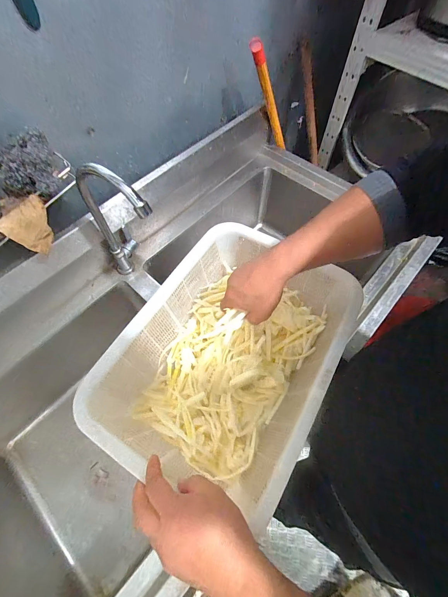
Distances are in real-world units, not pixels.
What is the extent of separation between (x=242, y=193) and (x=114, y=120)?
0.40m

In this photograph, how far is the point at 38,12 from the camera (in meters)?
0.41

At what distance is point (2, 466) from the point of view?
25.70 inches

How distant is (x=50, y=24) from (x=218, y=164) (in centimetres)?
41.3

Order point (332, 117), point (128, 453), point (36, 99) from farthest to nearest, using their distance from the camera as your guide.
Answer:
point (332, 117), point (36, 99), point (128, 453)

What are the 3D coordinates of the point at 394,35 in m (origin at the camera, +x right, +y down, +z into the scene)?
(0.426, -0.656, 0.682)

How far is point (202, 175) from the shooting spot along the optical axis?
2.358ft

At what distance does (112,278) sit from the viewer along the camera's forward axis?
64.5 cm

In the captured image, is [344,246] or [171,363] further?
[171,363]

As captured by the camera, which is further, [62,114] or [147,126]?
[147,126]

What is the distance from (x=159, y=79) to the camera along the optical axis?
0.61 metres

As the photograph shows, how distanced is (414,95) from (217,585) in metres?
1.30

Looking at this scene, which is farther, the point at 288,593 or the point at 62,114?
the point at 62,114

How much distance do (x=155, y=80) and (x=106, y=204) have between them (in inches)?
11.75

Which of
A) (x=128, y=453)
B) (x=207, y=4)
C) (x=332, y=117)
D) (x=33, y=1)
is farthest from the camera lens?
(x=332, y=117)

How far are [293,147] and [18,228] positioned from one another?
1.00m

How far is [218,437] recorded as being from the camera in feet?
1.49

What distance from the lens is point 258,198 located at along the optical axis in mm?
906

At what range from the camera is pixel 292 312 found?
51.4 cm

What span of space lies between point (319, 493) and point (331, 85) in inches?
43.16

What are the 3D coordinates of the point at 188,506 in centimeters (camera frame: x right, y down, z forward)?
(-3.8, 22.0, 28.9)

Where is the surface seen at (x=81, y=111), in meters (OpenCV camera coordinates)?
(-0.284, -0.371, 0.543)

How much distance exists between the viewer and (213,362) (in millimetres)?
504
